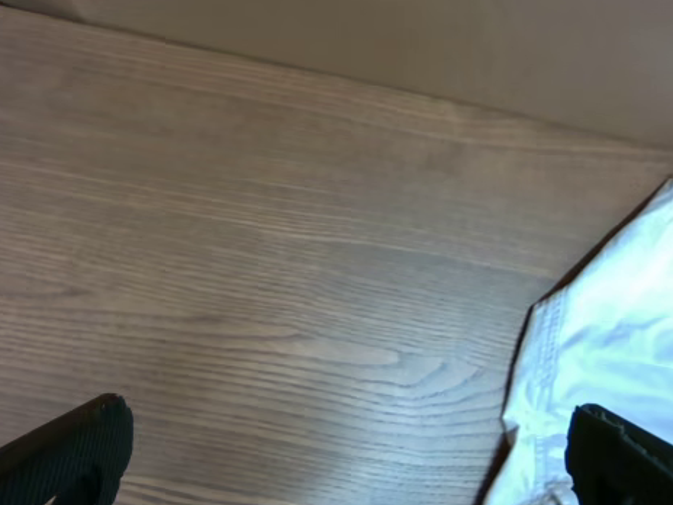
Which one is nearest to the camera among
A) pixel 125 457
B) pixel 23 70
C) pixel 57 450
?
pixel 57 450

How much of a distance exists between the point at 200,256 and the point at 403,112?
0.770ft

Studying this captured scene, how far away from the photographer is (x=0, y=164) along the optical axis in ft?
1.362

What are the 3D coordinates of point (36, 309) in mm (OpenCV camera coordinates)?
(-236, 45, 377)

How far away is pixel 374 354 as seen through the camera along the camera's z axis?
1.248ft

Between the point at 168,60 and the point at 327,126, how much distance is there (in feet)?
0.551

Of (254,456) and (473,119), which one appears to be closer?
(254,456)

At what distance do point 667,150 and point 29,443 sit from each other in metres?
0.563

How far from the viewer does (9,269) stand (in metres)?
0.386

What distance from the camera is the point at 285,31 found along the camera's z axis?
0.421m

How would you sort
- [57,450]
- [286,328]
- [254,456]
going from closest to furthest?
[57,450]
[254,456]
[286,328]

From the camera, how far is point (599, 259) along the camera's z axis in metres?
0.419

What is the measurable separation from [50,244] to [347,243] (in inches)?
9.70

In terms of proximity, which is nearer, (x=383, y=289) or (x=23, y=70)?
(x=383, y=289)

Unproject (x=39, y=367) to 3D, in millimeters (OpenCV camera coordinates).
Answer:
(-225, 88, 363)

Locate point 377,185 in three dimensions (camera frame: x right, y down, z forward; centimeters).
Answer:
(3.8, -6.1, 43.0)

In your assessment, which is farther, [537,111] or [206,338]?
[537,111]

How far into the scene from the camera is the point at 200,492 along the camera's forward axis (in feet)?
1.118

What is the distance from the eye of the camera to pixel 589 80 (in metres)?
0.400

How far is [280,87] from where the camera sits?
458mm

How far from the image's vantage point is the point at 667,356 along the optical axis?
394mm

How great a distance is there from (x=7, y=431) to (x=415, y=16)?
440mm
